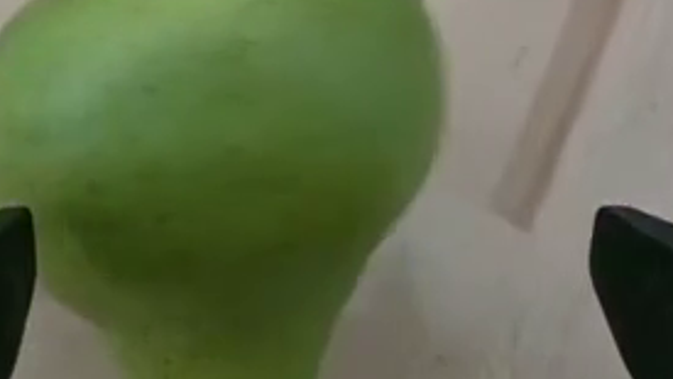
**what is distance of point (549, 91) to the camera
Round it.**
I'd say 19 centimeters.

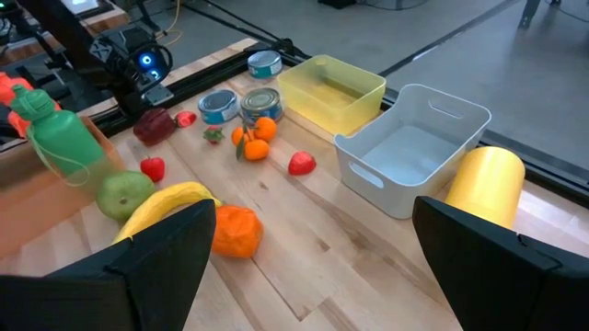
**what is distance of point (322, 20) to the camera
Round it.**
I'd say 332 centimeters.

